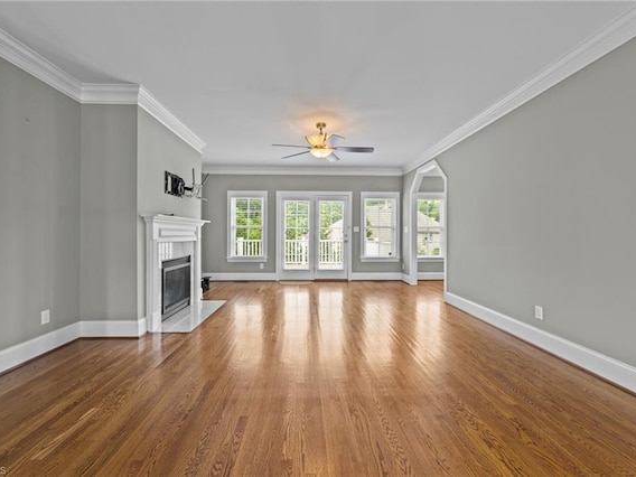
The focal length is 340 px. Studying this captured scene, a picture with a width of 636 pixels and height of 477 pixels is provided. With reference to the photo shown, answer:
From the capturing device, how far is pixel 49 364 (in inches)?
117

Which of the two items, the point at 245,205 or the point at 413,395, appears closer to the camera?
the point at 413,395

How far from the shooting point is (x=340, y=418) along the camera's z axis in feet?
6.90

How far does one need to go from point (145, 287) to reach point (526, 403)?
3.84 metres

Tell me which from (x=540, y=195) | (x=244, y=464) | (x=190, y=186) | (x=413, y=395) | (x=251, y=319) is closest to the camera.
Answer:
(x=244, y=464)

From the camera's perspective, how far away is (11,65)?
288 cm

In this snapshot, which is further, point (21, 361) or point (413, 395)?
point (21, 361)

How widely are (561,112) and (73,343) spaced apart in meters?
5.39

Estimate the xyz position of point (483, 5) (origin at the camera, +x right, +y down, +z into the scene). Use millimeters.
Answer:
(1158, -1638, 2374)

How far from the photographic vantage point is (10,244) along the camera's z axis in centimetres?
288

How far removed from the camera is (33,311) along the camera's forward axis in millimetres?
3107

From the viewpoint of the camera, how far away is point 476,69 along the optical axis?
3323 mm

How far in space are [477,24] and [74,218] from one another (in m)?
4.23

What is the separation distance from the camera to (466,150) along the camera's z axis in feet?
16.8

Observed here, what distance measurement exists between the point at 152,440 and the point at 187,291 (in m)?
3.62

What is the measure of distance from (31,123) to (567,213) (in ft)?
16.4

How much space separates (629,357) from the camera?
8.29 feet

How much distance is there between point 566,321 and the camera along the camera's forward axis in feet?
10.3

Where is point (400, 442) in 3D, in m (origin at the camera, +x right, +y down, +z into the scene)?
(0.45, 1.12, 1.86)

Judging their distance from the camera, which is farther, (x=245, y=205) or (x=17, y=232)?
(x=245, y=205)

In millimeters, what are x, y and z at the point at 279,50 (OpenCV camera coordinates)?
(-340, -1654, 2979)

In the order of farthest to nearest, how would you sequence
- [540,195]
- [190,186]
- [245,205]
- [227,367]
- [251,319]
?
[245,205]
[190,186]
[251,319]
[540,195]
[227,367]

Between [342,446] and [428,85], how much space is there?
3.51 metres
